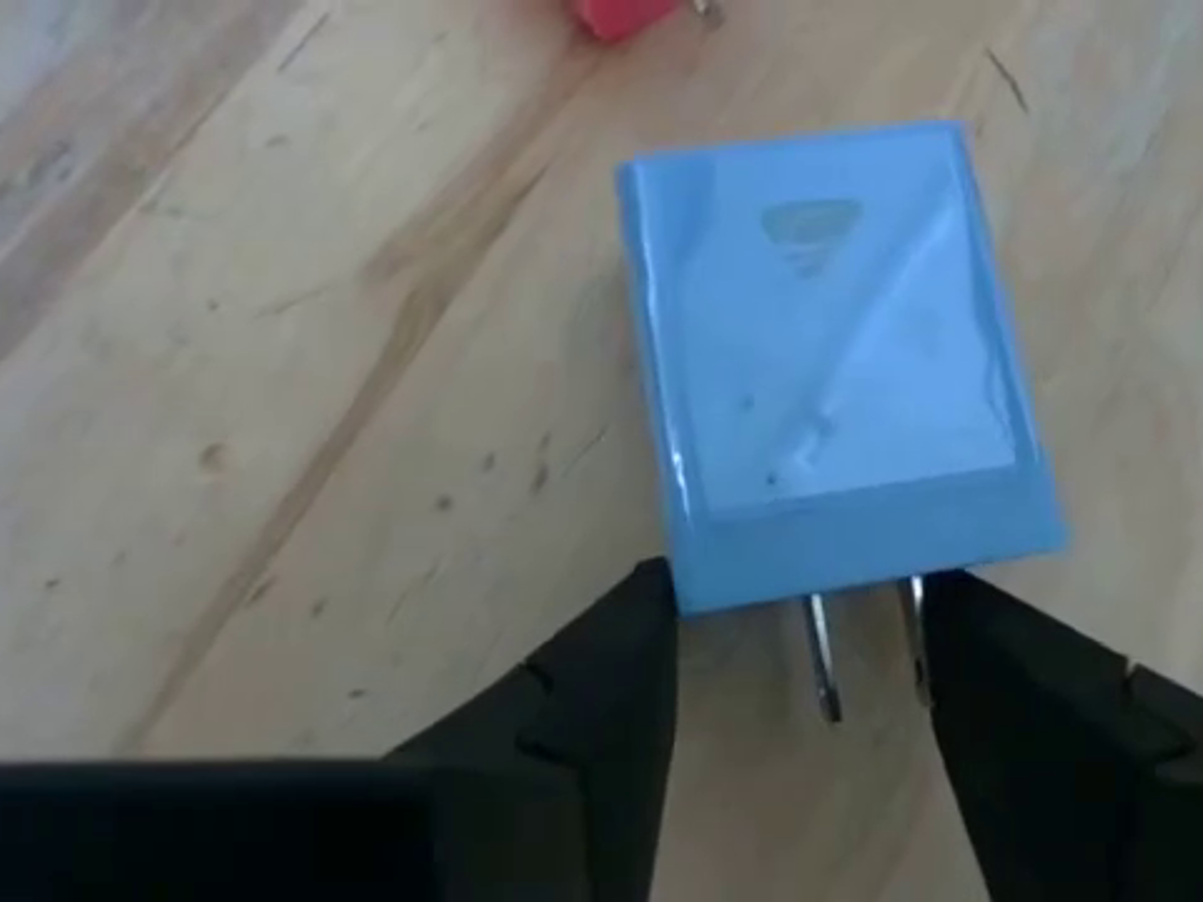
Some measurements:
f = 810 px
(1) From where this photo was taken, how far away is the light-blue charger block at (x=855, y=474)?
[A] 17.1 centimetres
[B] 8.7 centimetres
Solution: B
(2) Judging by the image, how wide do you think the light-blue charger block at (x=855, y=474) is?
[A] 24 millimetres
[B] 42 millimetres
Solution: B
